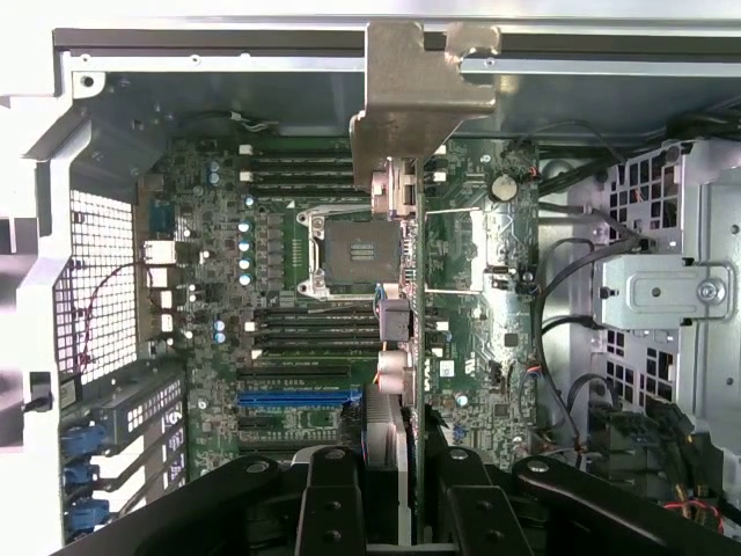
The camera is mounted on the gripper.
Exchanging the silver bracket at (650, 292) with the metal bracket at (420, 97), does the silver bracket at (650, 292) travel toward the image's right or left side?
left
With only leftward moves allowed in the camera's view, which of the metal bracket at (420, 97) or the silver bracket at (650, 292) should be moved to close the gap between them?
the silver bracket
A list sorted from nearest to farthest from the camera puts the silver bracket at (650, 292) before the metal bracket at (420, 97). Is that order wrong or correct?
wrong
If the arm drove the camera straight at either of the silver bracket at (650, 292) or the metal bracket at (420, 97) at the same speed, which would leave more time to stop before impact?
the silver bracket
